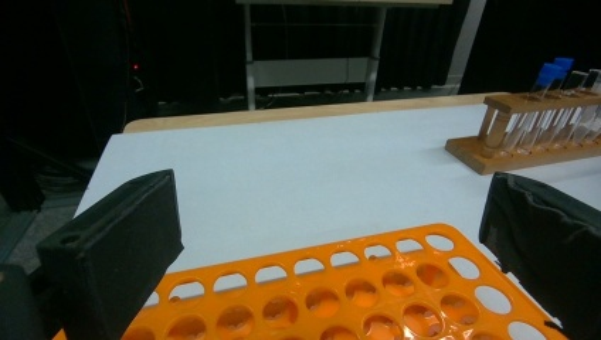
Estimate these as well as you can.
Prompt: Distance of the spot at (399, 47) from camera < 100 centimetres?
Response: No.

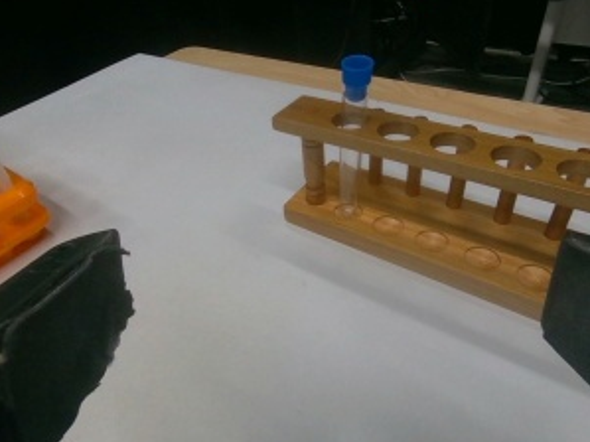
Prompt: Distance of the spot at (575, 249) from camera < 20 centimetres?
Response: Yes.

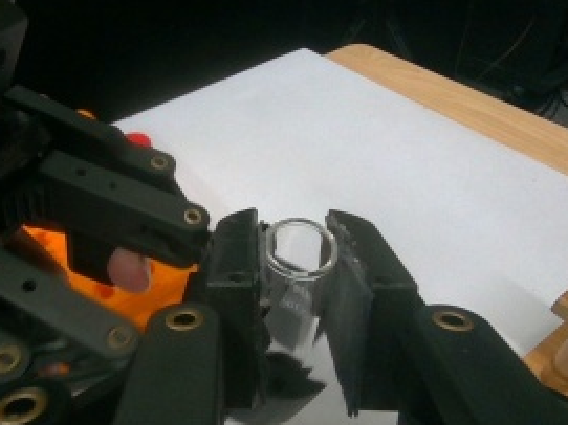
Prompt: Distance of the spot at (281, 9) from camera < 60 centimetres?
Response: No.

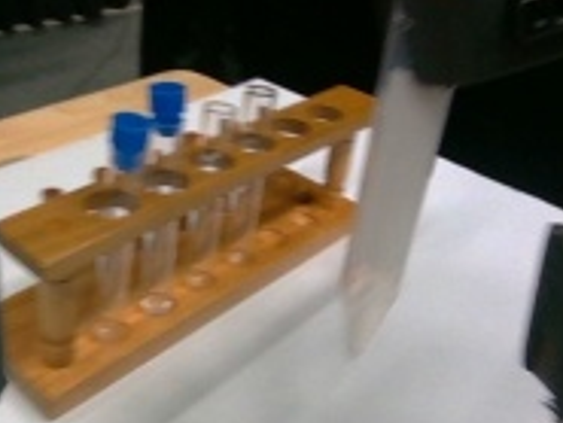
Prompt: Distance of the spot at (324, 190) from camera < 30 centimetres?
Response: No.

